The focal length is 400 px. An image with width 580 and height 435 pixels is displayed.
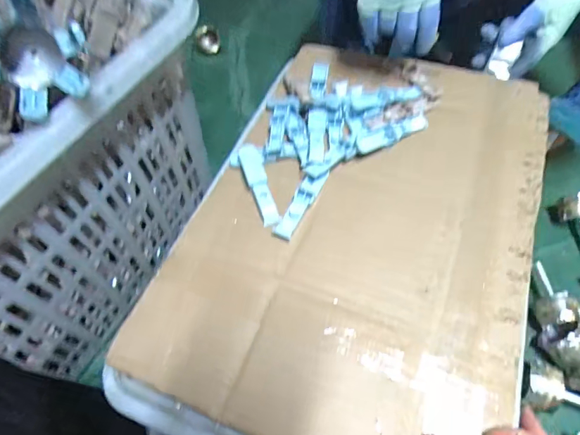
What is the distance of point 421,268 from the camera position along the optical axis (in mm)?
381

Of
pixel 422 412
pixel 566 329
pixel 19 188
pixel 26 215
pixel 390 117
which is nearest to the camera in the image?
pixel 422 412

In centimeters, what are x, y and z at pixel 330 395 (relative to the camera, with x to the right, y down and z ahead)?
(3.3, 14.5, 32.3)

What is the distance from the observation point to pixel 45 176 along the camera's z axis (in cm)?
38.2

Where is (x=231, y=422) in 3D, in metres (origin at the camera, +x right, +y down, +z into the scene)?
(-0.047, 0.167, 0.322)

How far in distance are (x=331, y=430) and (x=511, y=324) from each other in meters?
0.185

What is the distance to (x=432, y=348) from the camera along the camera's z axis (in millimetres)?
342

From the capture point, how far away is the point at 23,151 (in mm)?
360

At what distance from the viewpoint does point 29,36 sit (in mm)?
387

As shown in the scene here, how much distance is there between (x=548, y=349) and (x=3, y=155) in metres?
0.736

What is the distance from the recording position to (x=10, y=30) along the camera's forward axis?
382mm

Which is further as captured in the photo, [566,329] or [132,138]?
[566,329]

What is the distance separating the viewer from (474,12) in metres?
0.679

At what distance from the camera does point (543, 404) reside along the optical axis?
20.65 inches

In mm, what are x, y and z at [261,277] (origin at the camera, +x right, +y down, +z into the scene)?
(-28, 58, 383)

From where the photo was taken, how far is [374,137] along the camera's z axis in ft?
1.472

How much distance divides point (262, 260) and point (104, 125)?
24.1cm

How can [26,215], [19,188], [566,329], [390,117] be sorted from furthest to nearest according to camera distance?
[566,329] > [390,117] > [26,215] > [19,188]

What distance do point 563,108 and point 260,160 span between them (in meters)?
0.519

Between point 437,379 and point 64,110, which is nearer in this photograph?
point 437,379

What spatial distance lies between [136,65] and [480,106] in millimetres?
407

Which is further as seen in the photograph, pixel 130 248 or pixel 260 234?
pixel 130 248

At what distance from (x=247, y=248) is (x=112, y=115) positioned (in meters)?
0.224
